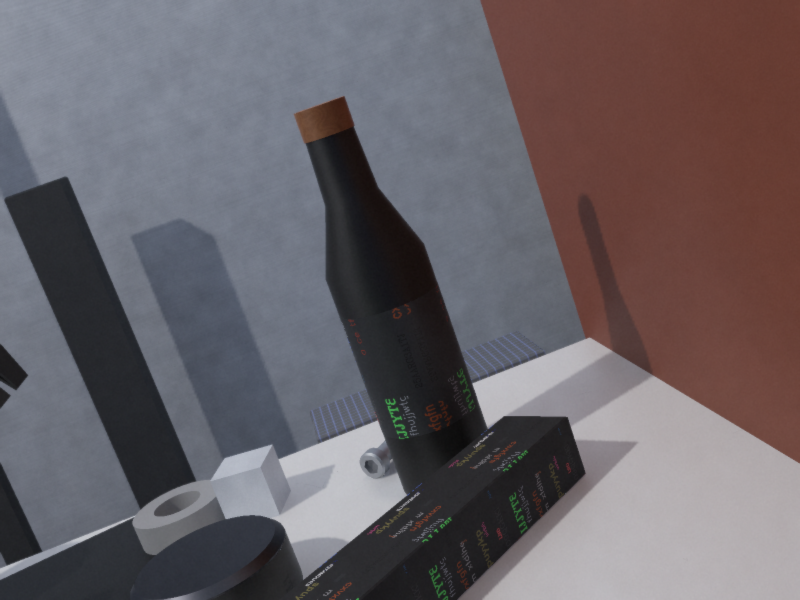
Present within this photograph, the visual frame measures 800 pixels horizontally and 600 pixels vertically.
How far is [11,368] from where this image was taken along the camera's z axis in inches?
27.19

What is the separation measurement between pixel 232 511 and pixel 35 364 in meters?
2.305

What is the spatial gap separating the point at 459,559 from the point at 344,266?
0.564 feet

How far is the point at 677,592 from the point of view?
40.9 cm

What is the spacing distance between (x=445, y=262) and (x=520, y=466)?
243.5 centimetres

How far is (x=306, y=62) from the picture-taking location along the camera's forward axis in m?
2.752

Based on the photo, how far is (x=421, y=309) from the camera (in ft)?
1.802

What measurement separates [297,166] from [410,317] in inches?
90.57

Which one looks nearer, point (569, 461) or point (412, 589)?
point (412, 589)

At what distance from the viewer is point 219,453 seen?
2890 mm

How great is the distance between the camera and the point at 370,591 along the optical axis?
42.3 centimetres

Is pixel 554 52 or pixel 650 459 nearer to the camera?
pixel 650 459

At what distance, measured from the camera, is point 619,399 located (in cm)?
61.8

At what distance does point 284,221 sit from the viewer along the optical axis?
2.814 m

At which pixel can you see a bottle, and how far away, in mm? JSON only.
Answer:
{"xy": [389, 305], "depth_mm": 543}

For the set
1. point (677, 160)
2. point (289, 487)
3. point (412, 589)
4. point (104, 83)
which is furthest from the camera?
point (104, 83)

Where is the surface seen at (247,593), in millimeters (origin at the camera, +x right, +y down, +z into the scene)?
(-74, 143, 483)

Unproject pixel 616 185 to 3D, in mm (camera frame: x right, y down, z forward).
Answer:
(125, -66, 574)
